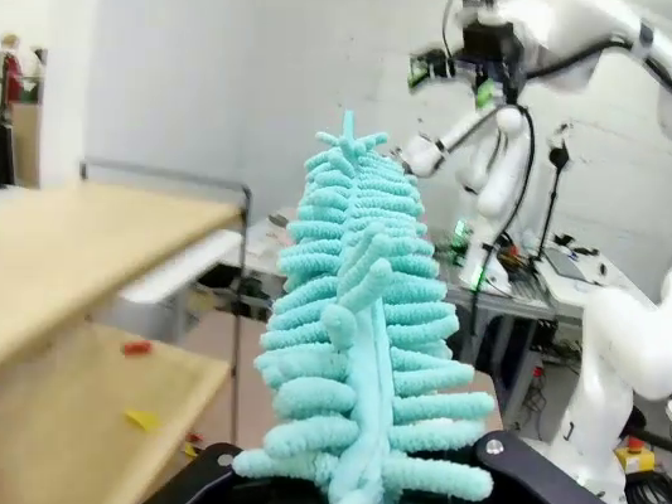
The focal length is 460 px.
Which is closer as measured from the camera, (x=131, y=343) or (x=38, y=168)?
(x=131, y=343)

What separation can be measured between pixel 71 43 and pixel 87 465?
1.796 meters

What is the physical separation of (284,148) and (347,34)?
3.190ft

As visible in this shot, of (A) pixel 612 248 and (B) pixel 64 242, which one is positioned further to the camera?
(A) pixel 612 248

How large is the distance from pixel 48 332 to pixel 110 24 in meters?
1.910

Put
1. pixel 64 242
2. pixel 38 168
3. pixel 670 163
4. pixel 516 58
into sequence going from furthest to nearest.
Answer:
pixel 670 163
pixel 38 168
pixel 516 58
pixel 64 242

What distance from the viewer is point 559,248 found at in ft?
7.892

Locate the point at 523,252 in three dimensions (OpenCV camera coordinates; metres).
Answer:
(0.968, 0.002, 2.228)

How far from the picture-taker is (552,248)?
7.785ft

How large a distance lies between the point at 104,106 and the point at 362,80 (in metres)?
1.960

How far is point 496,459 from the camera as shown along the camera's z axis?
9.2cm

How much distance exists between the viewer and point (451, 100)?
311.2 cm

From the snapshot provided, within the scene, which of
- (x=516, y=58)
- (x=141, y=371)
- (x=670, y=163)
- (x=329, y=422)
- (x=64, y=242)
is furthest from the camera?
(x=670, y=163)

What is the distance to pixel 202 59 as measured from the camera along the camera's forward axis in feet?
8.182

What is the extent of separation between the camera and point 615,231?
10.416 ft

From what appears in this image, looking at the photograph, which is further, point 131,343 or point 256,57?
point 256,57

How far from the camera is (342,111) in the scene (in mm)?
3232

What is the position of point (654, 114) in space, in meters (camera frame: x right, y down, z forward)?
(2.508, -1.086, 2.864)

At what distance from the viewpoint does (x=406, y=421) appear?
0.106 m

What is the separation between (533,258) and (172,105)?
205.6cm

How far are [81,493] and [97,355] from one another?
0.200 metres

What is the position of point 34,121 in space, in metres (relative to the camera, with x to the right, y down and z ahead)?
(-1.382, -0.605, 1.726)

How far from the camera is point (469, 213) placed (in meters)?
2.599
